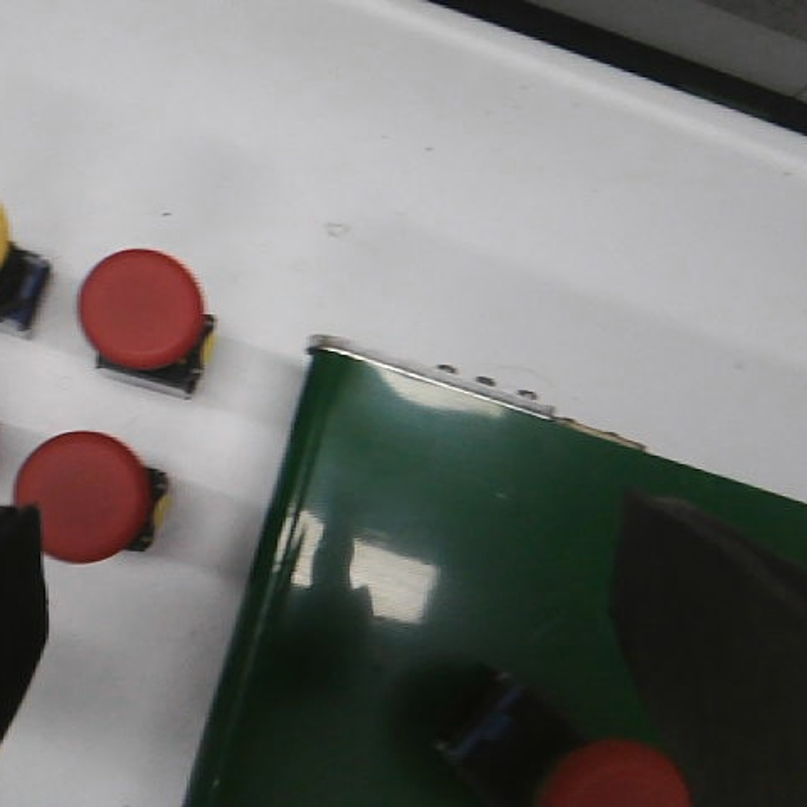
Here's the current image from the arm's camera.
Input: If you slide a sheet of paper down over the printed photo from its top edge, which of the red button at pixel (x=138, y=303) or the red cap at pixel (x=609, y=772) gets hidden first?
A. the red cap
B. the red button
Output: B. the red button
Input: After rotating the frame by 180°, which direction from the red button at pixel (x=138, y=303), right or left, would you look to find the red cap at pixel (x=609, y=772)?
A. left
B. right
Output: A. left
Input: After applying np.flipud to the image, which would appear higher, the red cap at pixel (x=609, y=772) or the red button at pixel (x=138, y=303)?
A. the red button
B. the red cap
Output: B. the red cap
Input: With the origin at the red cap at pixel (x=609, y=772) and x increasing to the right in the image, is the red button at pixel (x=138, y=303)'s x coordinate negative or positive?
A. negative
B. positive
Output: A. negative
